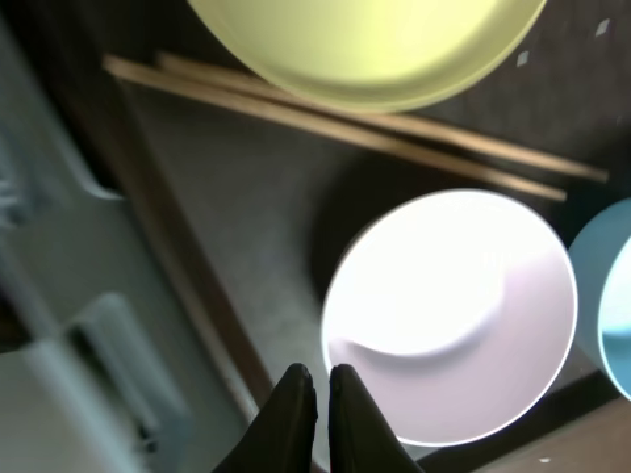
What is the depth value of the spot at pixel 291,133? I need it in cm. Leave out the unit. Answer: 21.0
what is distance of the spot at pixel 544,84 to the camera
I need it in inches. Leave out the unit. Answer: 8.8
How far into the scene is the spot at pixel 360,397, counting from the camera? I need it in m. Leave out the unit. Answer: 0.075
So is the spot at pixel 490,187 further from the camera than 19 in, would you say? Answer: No.
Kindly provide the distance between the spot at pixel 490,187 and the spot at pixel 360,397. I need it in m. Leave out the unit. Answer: 0.184
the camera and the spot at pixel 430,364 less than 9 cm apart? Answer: No.
